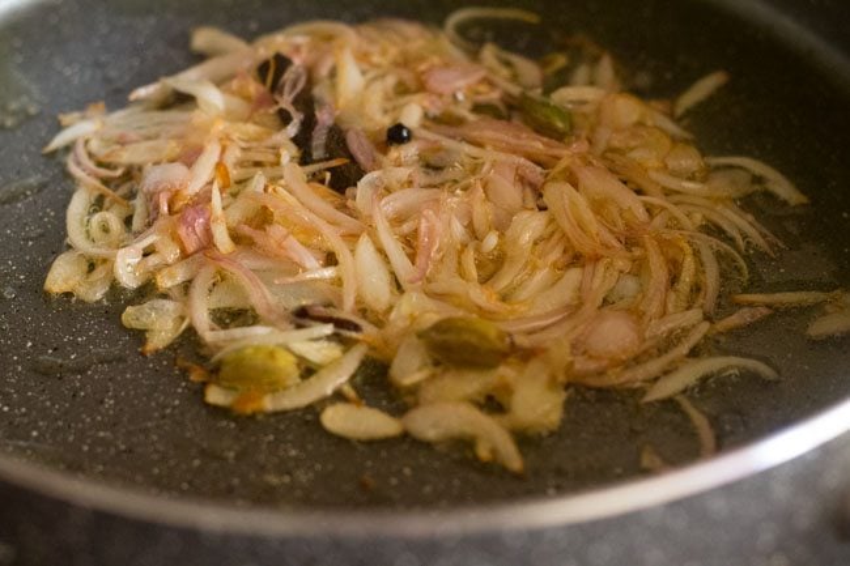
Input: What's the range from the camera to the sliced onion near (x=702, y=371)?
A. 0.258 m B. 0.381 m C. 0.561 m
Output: A. 0.258 m
